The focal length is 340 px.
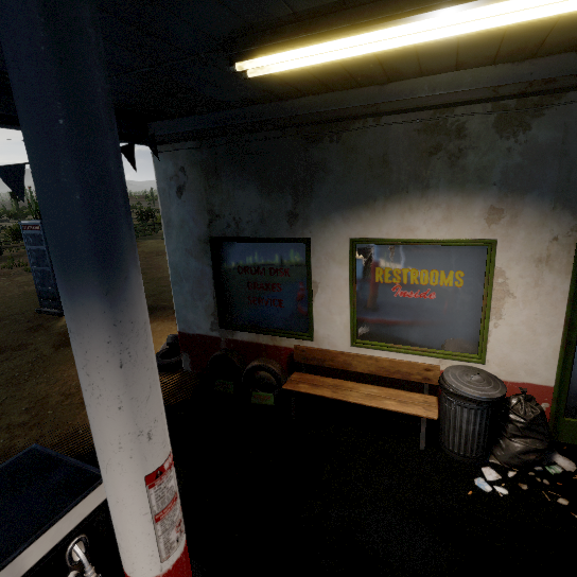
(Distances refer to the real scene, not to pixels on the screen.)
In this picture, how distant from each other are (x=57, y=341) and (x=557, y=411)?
31.8 ft

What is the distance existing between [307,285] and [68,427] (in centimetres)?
408

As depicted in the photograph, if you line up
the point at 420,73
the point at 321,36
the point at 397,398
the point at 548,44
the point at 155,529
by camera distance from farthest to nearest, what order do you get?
the point at 397,398, the point at 420,73, the point at 548,44, the point at 321,36, the point at 155,529

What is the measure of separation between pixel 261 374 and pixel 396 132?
13.8 ft

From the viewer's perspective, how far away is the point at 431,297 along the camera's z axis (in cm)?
436

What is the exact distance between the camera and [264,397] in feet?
17.3

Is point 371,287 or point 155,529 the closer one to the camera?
point 155,529

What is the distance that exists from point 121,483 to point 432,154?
4123 millimetres

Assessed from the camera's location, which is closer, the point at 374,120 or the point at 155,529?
the point at 155,529

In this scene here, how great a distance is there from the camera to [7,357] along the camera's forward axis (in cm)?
752

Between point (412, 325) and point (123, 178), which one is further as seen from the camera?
point (412, 325)

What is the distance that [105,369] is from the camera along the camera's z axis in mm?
1265

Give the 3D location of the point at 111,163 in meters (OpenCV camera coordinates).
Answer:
(-0.60, -0.43, 1.16)

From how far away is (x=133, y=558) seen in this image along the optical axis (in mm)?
1514

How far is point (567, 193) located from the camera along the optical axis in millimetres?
3439

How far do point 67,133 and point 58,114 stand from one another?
0.18ft

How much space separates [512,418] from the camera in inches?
153

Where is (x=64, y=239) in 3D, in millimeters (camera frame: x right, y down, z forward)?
(-735, -164, 1129)

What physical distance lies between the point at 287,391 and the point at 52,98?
5198 millimetres

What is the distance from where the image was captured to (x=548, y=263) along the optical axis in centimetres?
368

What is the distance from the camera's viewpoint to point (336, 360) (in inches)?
195

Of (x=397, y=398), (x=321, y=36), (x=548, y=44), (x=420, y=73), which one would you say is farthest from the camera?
(x=397, y=398)

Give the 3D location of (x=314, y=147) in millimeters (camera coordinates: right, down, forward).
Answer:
(347, -1855, 4403)
